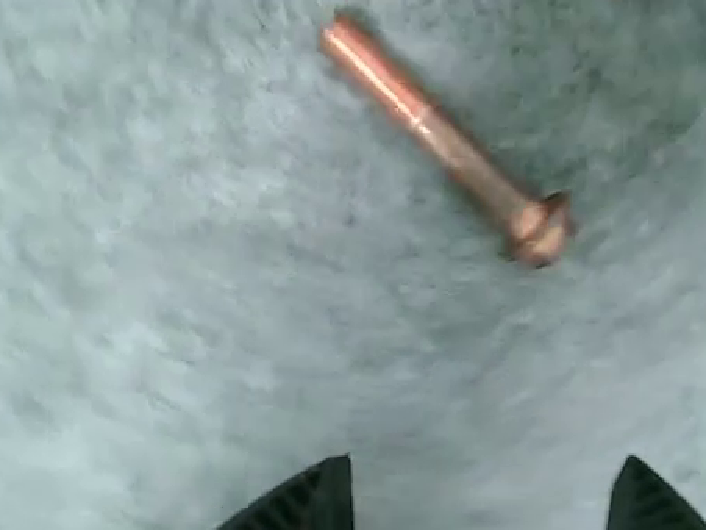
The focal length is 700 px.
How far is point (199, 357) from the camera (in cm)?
19.3
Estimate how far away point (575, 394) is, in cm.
20.2
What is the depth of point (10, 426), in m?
0.197
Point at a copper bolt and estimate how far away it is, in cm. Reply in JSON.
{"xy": [444, 141], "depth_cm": 17.0}
